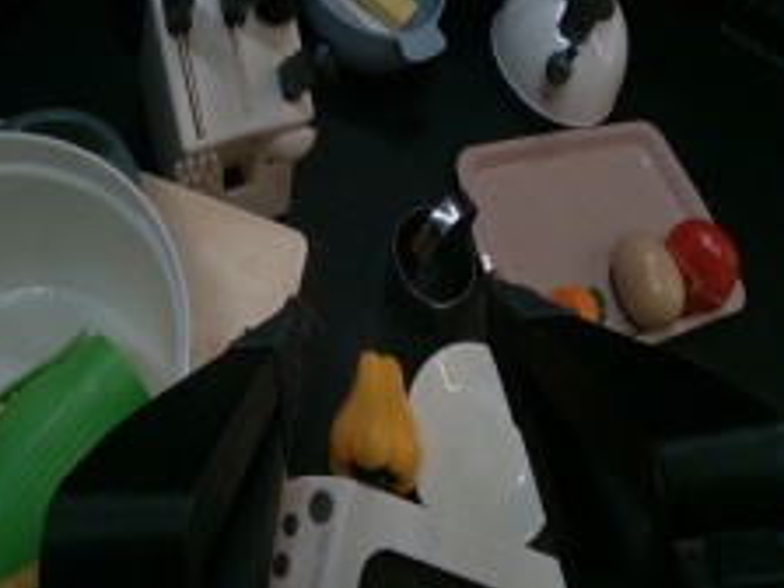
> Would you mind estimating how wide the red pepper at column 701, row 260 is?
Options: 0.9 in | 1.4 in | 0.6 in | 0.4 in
1.4 in
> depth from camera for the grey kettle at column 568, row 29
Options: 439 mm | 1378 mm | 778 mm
439 mm
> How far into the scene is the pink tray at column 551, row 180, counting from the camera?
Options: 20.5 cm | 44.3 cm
44.3 cm
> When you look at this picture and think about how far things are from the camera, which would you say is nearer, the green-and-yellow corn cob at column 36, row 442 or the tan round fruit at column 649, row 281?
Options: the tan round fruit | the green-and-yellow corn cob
the green-and-yellow corn cob
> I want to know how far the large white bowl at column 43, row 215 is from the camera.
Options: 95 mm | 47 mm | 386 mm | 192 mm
192 mm
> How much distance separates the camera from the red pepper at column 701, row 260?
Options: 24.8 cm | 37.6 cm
37.6 cm
